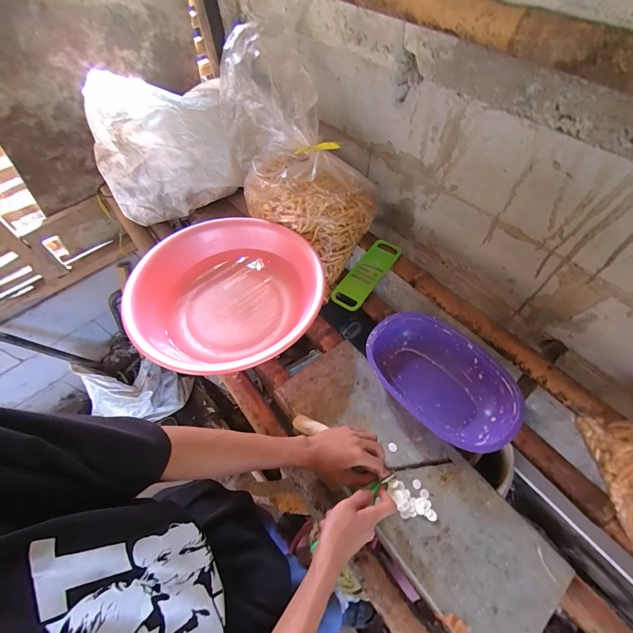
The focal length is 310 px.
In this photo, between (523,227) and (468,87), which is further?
(523,227)

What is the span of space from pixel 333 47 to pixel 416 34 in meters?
0.26

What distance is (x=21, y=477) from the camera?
0.23 metres

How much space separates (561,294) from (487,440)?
1.223 ft

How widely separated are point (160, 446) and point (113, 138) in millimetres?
777

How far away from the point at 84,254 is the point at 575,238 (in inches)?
60.92

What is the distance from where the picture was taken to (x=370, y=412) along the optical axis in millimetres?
622

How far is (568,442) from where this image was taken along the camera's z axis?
89.2 centimetres

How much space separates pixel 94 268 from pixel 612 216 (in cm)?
153.1

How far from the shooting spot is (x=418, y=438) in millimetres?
593

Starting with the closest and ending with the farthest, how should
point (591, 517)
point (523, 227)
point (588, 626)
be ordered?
point (588, 626) → point (591, 517) → point (523, 227)

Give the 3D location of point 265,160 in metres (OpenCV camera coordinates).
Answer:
(-0.139, -0.430, 0.858)

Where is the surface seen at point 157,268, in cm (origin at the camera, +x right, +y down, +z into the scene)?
(-38.0, -11.4, 74.4)

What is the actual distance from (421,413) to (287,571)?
14.48 inches

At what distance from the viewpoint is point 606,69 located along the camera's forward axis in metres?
0.41

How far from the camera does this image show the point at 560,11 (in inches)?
16.86

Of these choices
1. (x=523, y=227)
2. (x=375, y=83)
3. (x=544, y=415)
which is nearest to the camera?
(x=523, y=227)

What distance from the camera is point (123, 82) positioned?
75.9 centimetres

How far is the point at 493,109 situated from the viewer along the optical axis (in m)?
0.59

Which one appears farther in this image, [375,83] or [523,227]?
[375,83]

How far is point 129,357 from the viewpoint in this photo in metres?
1.43

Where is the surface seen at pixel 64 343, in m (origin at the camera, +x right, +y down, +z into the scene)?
(-1.062, 0.116, 1.314)

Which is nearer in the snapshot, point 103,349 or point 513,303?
point 513,303
